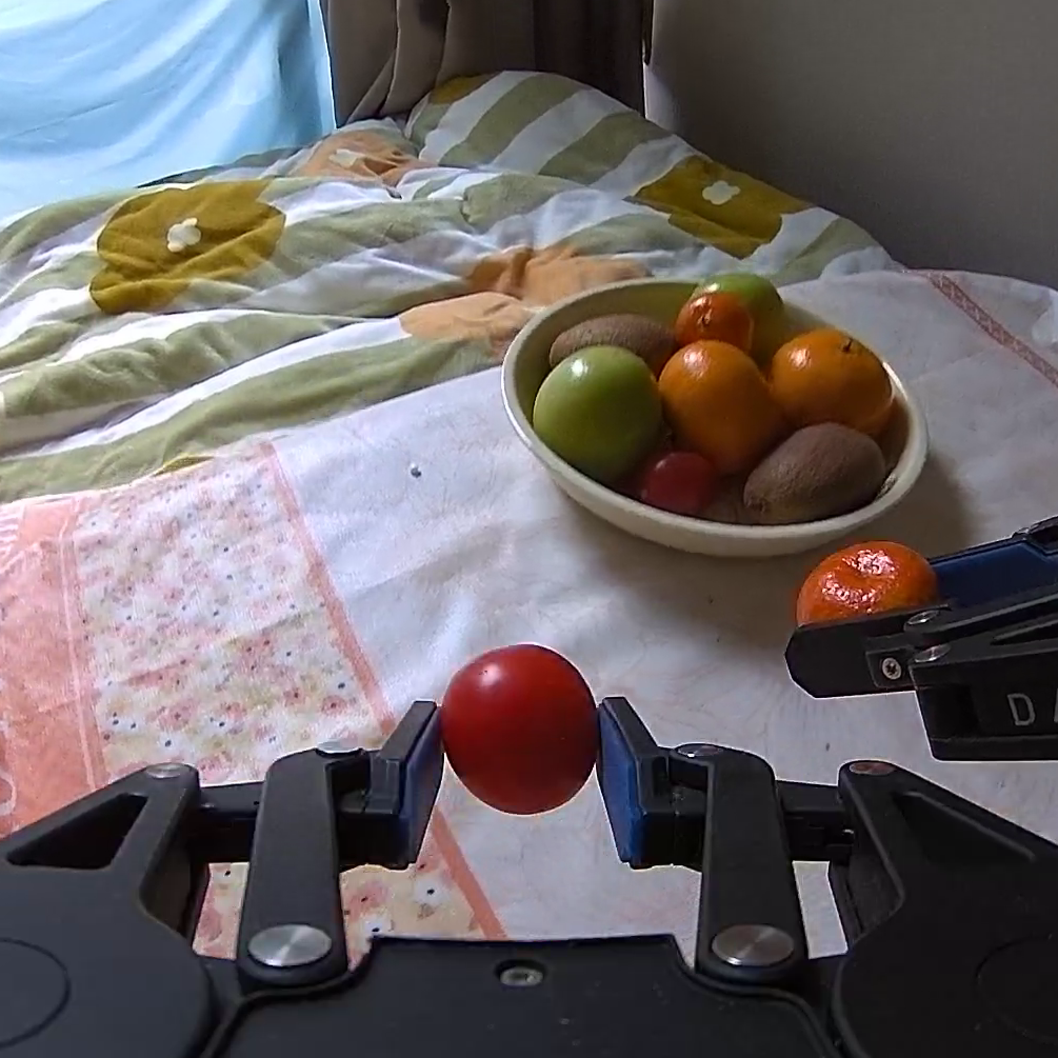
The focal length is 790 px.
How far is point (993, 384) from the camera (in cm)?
42.0
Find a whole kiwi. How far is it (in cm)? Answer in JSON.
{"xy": [829, 470], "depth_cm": 29.9}
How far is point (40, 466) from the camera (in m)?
0.668
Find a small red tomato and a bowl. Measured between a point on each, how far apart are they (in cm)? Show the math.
Small red tomato: at (519, 716), depth ≈ 13.9 cm
Bowl: at (653, 298), depth ≈ 42.2 cm
Gap across the image ≈ 18.4 cm
Depth gap = 42.2 - 13.9 = 28.3 cm
Distance = sqrt(gap across the image^2 + depth gap^2) = sqrt(18.4^2 + 28.3^2) = 33.8 cm
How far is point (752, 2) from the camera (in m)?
1.071
